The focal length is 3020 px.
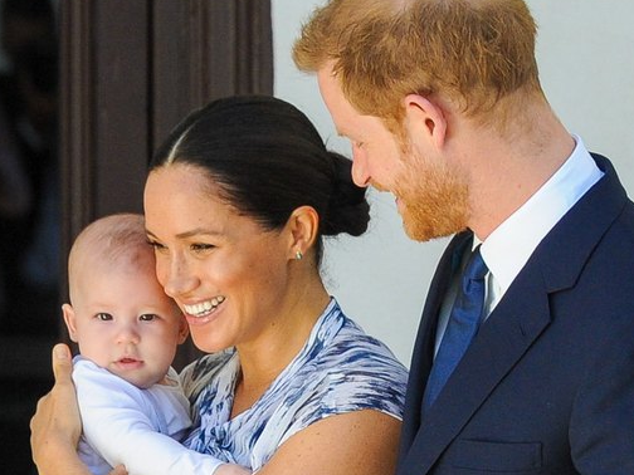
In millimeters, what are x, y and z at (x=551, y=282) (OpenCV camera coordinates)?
(276, 53, 3565)

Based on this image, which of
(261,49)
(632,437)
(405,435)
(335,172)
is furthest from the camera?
(261,49)

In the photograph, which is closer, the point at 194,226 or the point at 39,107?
the point at 194,226

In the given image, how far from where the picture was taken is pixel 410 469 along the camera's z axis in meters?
3.72

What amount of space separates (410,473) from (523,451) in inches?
10.6

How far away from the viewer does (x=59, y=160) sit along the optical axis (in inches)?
277

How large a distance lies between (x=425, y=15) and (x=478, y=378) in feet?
1.46

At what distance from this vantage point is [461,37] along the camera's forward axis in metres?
3.62

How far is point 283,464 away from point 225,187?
18.3 inches

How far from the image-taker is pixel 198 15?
6.69 metres

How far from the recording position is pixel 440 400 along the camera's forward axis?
12.1ft

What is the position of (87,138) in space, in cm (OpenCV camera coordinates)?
(-52, -23, 689)

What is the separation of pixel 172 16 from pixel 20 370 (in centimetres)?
99

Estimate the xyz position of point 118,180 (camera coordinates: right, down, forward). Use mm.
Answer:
(-449, -130, 6852)

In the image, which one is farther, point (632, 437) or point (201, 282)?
point (201, 282)

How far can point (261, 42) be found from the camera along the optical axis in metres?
6.49

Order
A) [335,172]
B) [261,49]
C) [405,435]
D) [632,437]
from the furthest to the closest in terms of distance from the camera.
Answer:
[261,49], [335,172], [405,435], [632,437]

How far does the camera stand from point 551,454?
11.3ft

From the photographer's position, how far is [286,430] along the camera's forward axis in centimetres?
424

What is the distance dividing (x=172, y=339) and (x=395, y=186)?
42.5 inches

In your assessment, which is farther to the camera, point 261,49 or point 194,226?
point 261,49

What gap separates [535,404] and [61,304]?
143 inches

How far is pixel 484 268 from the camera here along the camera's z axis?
3.92 m
